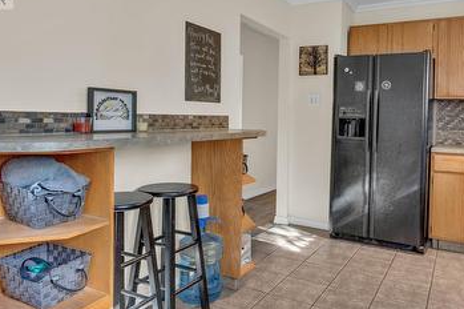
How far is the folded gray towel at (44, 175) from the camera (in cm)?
140.1
